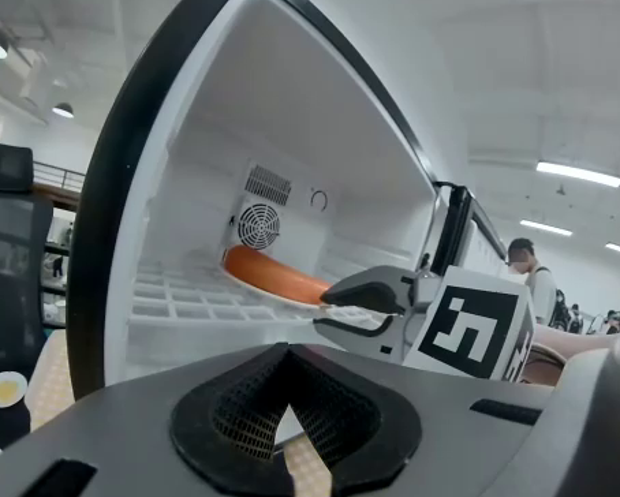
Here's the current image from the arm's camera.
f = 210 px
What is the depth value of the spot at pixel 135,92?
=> I'd estimate 5.7 centimeters.
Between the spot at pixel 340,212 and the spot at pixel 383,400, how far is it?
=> roughly 41.7 centimeters
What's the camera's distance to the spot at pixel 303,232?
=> It's roughly 42.2 centimeters from the lens.
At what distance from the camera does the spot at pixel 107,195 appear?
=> The spot at pixel 107,195 sits about 6.3 centimeters away.
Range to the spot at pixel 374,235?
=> It's 38.6 centimeters away.
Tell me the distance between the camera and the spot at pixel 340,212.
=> That's 45.0 centimeters.
